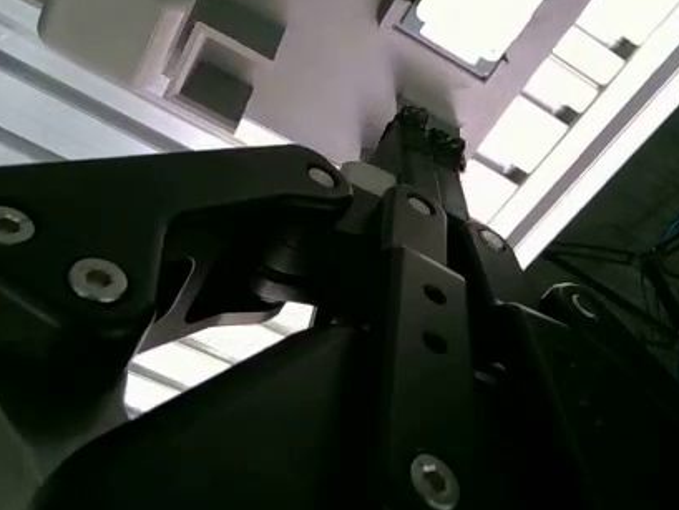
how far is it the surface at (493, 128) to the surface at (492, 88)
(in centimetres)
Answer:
2.4 centimetres.
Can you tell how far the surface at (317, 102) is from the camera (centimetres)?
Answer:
31.0 centimetres.
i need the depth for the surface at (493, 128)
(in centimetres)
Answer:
31.9 centimetres.
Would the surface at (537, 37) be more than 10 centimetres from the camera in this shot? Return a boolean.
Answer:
True
